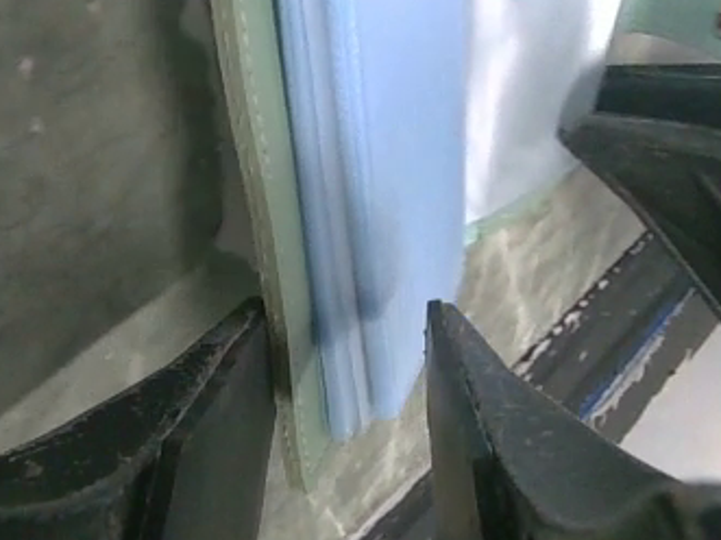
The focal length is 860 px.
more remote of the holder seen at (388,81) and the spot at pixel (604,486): the holder seen at (388,81)
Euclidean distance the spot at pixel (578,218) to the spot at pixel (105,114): 190 millimetres
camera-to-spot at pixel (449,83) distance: 169 millimetres
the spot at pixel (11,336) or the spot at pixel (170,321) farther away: the spot at pixel (170,321)
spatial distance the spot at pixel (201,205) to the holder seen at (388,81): 43 millimetres
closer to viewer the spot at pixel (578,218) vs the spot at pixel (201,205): the spot at pixel (201,205)
